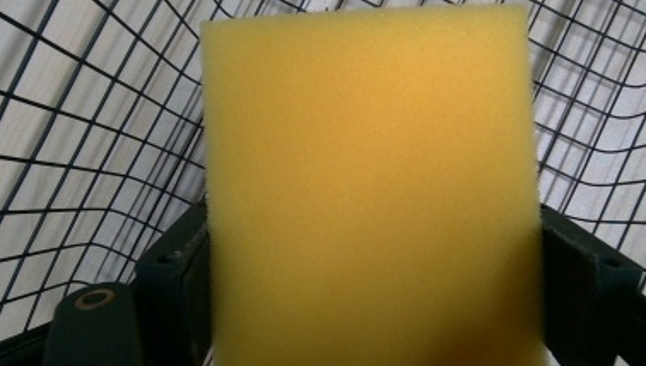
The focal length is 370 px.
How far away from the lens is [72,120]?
0.433 ft

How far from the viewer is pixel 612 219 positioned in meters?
0.127

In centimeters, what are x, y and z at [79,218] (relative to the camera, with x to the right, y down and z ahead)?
(-8.4, 1.2, 13.0)

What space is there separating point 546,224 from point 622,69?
0.094 m

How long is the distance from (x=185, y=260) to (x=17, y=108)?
0.370 ft

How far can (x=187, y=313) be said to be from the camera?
0.068m

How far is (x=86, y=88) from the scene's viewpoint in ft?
0.435

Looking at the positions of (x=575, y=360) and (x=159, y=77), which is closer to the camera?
(x=575, y=360)

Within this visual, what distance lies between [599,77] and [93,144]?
18.1cm

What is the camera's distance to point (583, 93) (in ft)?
0.427

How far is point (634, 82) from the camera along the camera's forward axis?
0.425ft

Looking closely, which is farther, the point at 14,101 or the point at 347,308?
the point at 14,101

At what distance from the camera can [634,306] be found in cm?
6.4

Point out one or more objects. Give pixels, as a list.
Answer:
- yellow sponge (373, 199)

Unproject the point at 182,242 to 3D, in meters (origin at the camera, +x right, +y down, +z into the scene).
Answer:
(-0.027, 0.012, 0.073)

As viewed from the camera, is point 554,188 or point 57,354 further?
point 554,188

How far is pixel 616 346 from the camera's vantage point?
6.6 cm

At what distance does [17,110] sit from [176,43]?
0.061 m
